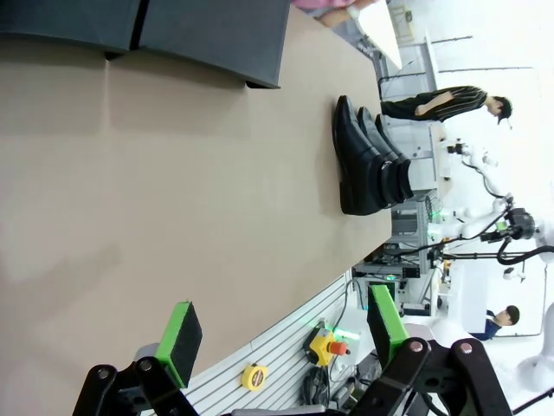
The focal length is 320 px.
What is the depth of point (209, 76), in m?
0.382
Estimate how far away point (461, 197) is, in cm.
294.8
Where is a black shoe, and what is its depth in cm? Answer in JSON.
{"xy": [360, 160], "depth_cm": 64.5}
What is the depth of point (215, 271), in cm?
39.1
